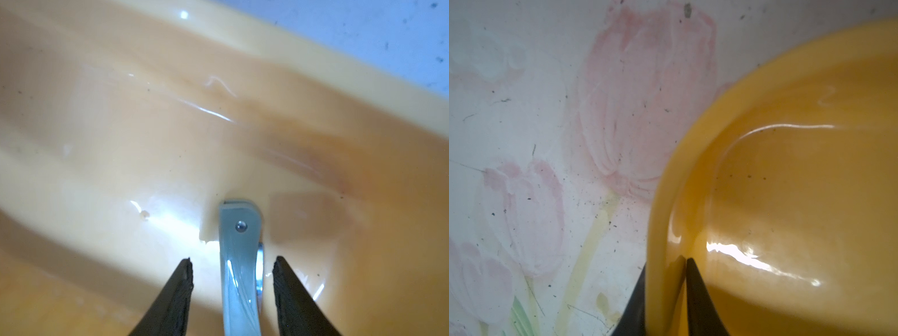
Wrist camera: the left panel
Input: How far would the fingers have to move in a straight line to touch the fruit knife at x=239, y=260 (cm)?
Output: 0.6 cm
